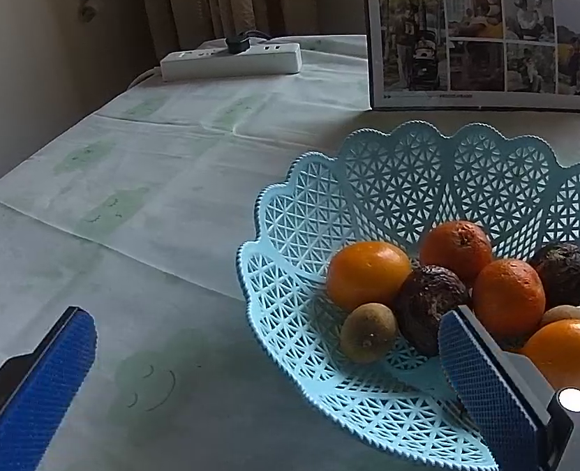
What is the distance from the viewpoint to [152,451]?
0.565 ft

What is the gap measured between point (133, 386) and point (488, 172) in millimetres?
246

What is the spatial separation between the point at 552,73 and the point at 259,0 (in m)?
0.590

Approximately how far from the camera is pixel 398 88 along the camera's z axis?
1.331ft

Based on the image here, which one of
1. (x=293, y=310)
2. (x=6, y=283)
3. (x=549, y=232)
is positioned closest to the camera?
(x=293, y=310)

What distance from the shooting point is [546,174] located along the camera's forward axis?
236mm

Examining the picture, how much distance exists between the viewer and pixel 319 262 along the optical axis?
0.766 ft

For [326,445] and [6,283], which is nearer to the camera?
[326,445]

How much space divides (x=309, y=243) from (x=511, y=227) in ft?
0.430

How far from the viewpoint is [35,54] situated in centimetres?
63.2

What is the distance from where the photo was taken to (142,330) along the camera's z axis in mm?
227

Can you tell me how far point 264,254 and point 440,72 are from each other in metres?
0.305

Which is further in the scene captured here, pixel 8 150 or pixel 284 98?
pixel 8 150

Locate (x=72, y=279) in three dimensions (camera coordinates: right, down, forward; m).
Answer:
(-0.144, 0.032, 0.259)

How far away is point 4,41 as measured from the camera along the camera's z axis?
566 millimetres

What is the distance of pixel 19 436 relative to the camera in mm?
66

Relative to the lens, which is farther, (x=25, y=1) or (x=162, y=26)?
(x=162, y=26)

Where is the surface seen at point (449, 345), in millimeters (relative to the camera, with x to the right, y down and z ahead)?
(44, 31, 110)

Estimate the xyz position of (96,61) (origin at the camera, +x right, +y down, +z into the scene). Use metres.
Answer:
(-0.395, -0.350, 0.762)

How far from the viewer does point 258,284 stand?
18.6 centimetres

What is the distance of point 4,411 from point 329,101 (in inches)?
16.81

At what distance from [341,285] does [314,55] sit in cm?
44.8

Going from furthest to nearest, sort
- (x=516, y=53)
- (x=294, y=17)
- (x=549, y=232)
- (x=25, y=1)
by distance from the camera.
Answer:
(x=294, y=17) > (x=25, y=1) > (x=516, y=53) > (x=549, y=232)
